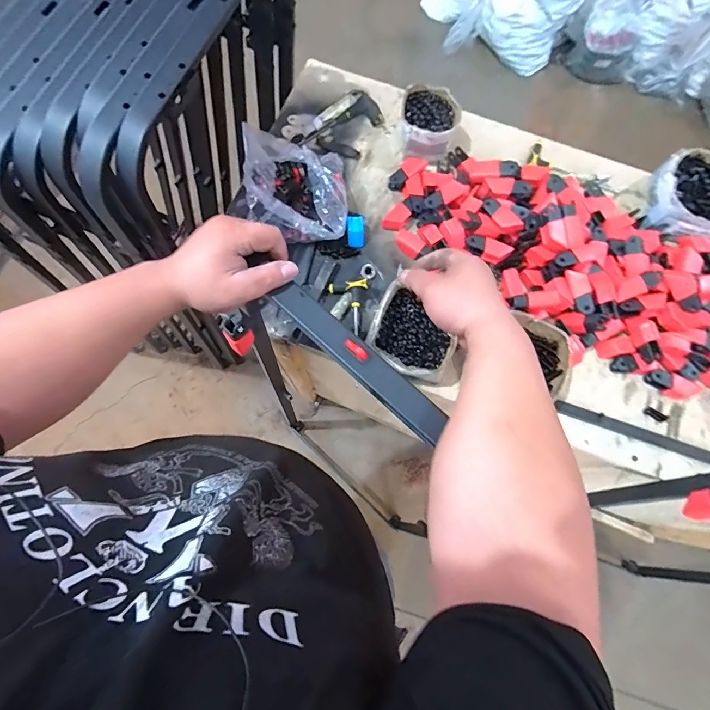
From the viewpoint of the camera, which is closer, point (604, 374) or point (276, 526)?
point (276, 526)

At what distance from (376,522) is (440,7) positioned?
2491 millimetres

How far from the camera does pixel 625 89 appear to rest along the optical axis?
2.155 meters

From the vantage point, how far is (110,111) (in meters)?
0.487

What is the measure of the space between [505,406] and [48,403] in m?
0.415

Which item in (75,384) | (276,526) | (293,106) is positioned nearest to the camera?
(276,526)

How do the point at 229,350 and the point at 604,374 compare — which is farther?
the point at 229,350

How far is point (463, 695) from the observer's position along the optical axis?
0.183 meters

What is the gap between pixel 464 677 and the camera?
190mm

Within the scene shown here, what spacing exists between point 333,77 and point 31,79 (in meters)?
0.590

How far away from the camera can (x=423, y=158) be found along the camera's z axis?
836mm

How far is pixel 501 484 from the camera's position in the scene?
0.279 metres

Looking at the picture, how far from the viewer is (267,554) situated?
0.902ft

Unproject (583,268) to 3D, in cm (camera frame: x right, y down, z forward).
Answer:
(41.5, -15.7, 73.8)

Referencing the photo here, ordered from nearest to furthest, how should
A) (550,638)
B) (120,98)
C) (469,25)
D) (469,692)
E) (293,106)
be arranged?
1. (469,692)
2. (550,638)
3. (120,98)
4. (293,106)
5. (469,25)

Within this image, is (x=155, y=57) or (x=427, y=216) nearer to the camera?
(x=155, y=57)

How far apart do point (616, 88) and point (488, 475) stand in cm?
269.5

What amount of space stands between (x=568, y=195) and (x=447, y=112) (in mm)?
296

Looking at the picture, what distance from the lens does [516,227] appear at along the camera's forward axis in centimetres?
75.7

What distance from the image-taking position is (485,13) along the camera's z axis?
1.998 m

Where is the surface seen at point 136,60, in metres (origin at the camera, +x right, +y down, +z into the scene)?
(-0.270, -0.364, 0.503)

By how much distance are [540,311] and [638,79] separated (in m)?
2.268

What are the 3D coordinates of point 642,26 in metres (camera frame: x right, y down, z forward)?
(1.441, -1.648, 2.041)
